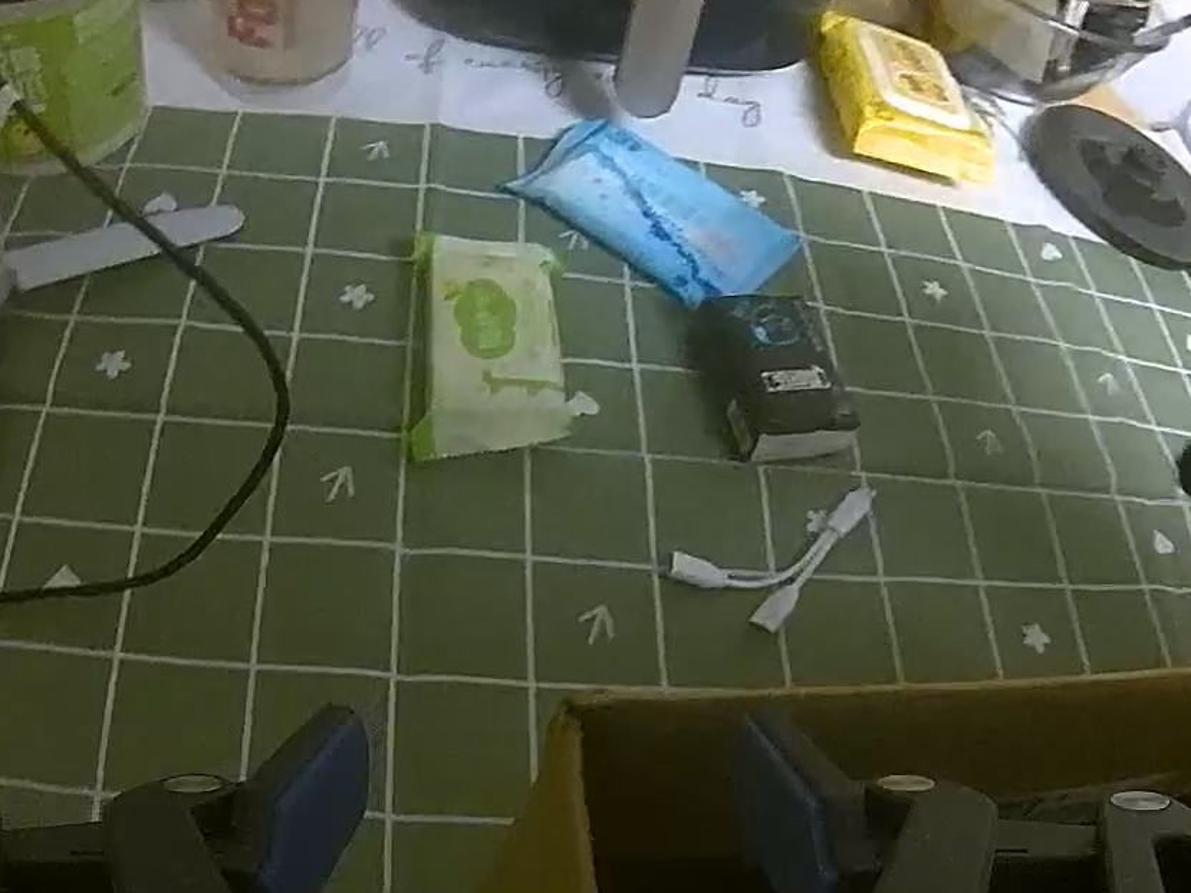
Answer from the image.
**Question:** Working leftmost-first in the camera view, which should be grasped before the other, the green wipes pack at x=492, y=351 or the black pack at x=779, y=379? Answer in JSON.
**Answer:** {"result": "the green wipes pack"}

**Question:** Which way would a fan aimed from the green wipes pack at x=492, y=351 at the black pack at x=779, y=379 push the air, right or left as seen by the camera? Answer in JSON.
**Answer:** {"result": "right"}

**Question:** After a quarter turn clockwise of the image, which of the black pack at x=779, y=379 or the blue pack at x=650, y=221 lies closer to the right edge? Answer in JSON.
**Answer:** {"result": "the blue pack"}

